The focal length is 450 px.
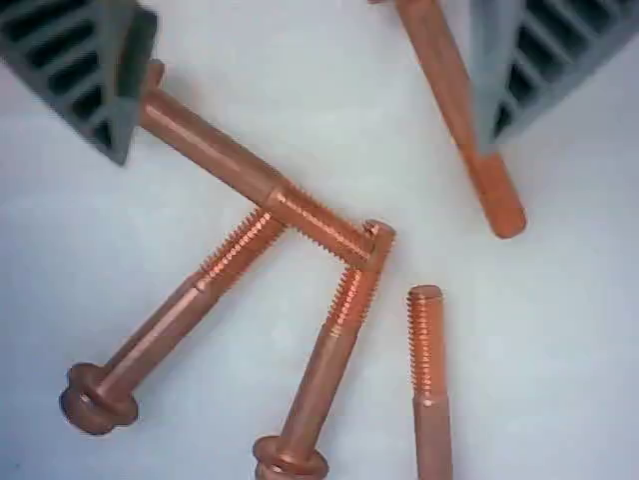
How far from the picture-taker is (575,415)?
203mm

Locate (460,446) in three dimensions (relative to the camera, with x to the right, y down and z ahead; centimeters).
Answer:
(6.8, 9.5, 20.4)

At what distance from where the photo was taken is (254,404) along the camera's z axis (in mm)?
209

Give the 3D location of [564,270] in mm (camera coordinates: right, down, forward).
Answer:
(118, 17, 210)

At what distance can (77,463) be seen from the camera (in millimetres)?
204

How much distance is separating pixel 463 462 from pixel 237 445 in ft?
0.335

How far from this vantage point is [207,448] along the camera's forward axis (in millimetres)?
209

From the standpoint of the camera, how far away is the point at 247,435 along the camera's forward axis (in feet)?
0.684

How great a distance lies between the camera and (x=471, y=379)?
0.206m

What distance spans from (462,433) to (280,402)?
0.083 m

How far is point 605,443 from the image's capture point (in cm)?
20.1

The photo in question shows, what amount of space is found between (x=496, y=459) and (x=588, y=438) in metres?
0.041

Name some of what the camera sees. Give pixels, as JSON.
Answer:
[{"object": "crossed bolts", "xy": [299, 216]}]

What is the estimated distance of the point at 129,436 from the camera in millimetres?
209
